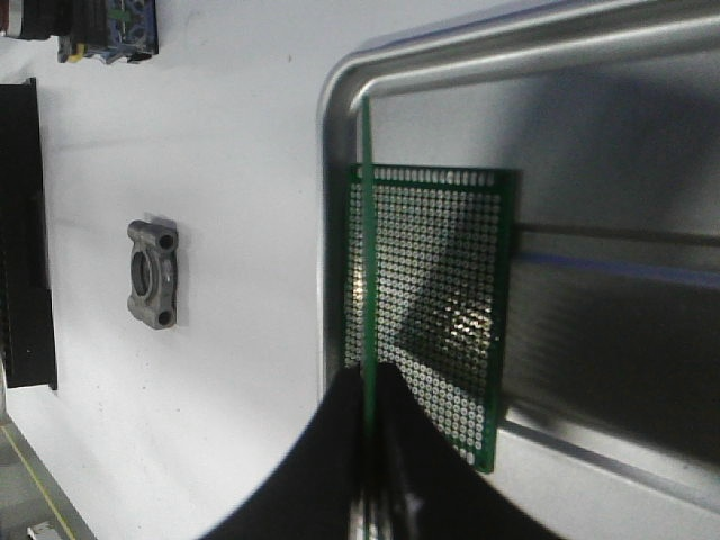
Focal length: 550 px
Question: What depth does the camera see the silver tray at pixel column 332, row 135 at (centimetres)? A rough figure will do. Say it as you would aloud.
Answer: eighteen centimetres

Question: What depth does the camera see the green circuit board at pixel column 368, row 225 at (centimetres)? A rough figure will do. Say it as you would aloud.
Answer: twelve centimetres

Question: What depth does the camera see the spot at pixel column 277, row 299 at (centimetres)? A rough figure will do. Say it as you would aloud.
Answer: twenty-two centimetres

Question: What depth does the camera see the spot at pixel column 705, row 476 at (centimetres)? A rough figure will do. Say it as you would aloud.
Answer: eleven centimetres

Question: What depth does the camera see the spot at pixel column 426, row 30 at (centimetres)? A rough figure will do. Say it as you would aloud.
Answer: fifteen centimetres

